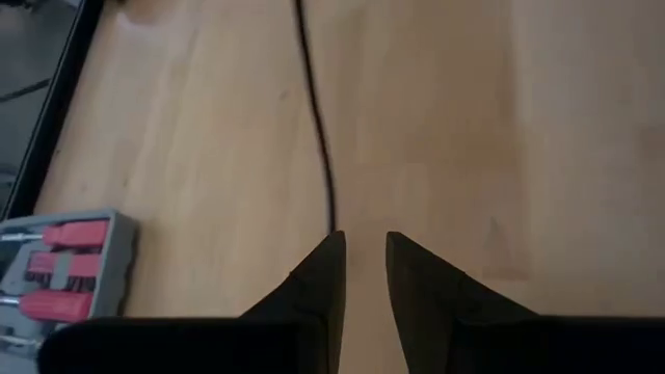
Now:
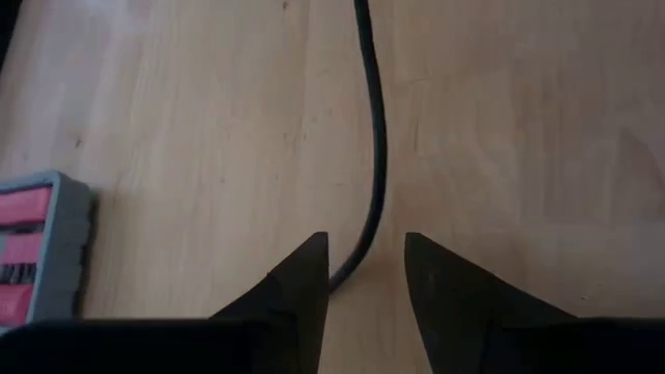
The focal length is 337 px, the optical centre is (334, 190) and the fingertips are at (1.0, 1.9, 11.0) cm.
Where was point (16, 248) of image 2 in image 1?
[79, 265]
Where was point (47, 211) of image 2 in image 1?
[105, 238]
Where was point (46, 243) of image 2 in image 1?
[104, 262]
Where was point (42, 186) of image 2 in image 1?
[101, 219]
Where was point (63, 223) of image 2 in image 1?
[116, 249]
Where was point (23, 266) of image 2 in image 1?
[82, 278]
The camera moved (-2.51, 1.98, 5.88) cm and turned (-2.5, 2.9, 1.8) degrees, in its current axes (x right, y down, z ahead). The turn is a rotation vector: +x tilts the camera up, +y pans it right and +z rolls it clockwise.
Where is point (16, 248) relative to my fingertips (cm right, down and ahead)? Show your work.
Match in image 1: (79, 265)
Lens distortion: small
Corrected for the turn = (79, 265) rotated by (2.5, -2.9, -1.8) degrees = (56, 261)
Disparity in x = 56 - 16 = 40 px
Pixels from centre = 56 - 334 = -278 px
Depth = (focal length · move right - pixels from centre · move ahead) / disparity = (337 · (-2.51) - (-278) · 5.88) / 40 = (-845.87 - (-1634.64)) / 40 = 788.77 / 40 = 19.7 cm
Right of the camera ≈ -18.9 cm
Down from the camera ≈ 3.5 cm
Offset = (right, down, depth) - fingertips = (-18.9, 3.5, 19.7) - (1.0, 1.9, 11.0) = (-19.9, 1.6, 8.7) cm
Between the fingers? no
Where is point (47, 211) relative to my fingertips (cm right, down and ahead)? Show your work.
Match in image 1: (105, 238)
Lens distortion: small
Corrected for the turn = (105, 238) rotated by (2.5, -2.9, -1.8) degrees = (82, 232)
Disparity in x = 82 - 47 = 35 px
Pixels from centre = 82 - 334 = -252 px
Depth = (focal length · move right - pixels from centre · move ahead) / disparity = (337 · (-2.51) - (-252) · 5.88) / 35 = (-845.87 - (-1481.76)) / 35 = 635.89 / 35 = 18.2 cm
Right of the camera ≈ -15.8 cm
Down from the camera ≈ 1.2 cm
Offset = (right, down, depth) - fingertips = (-15.8, 1.2, 18.2) - (1.0, 1.9, 11.0) = (-16.8, -0.7, 7.2) cm
Between the fingers? no
